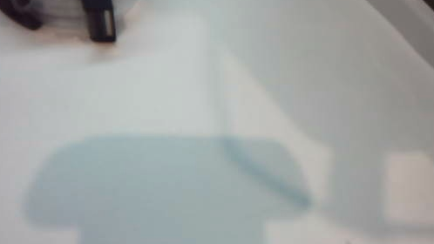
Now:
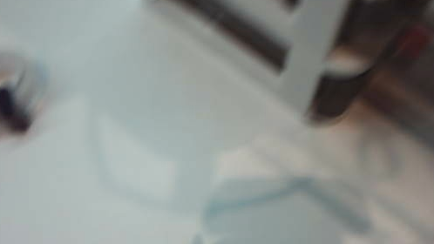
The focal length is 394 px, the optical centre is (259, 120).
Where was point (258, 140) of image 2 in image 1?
out of view
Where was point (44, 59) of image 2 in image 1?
out of view
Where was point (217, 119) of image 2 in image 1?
[387, 101]
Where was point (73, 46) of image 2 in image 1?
out of view
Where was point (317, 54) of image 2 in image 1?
out of view
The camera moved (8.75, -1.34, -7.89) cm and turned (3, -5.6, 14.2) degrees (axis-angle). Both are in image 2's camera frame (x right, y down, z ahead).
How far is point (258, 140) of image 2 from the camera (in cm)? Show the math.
Same point in image 1: out of view, so can't triangulate
Depth by eye ≈ 22.6 cm
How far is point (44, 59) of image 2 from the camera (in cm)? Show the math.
Same point in image 1: out of view, so can't triangulate
Depth by eye ≈ 24.0 cm
